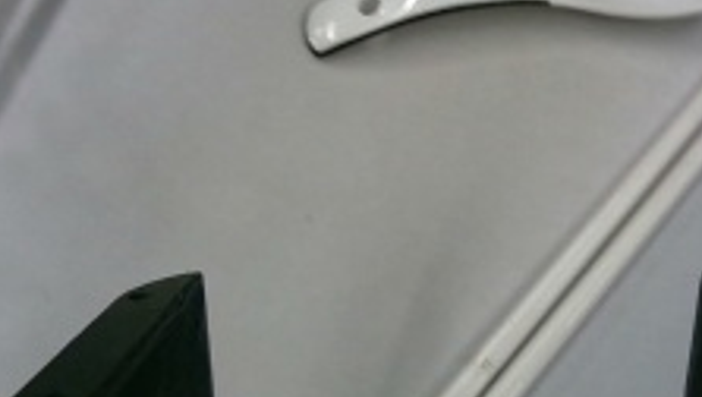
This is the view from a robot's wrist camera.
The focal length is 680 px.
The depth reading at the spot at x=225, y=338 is 179 millimeters.
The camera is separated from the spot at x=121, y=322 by 85 millimeters.
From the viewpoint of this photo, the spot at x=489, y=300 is 177 millimeters away.
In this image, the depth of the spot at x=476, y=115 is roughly 194 millimeters.
